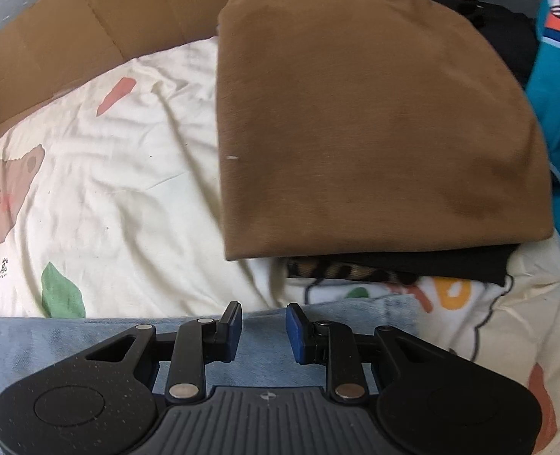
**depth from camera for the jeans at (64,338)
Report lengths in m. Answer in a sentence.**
The range from the camera to the jeans at (64,338) is 0.163 metres.

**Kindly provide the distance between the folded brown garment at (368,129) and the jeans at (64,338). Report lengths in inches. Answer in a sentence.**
The estimated distance from the jeans at (64,338) to the folded brown garment at (368,129) is 10.6 inches.

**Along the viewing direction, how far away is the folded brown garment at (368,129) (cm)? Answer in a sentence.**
Seen from the camera, the folded brown garment at (368,129) lies at a depth of 15.4 centimetres.

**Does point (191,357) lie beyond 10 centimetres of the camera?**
nope

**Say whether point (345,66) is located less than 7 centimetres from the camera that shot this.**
nope

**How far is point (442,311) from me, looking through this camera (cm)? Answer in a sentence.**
From where the picture was taken, point (442,311) is about 16.7 centimetres away.

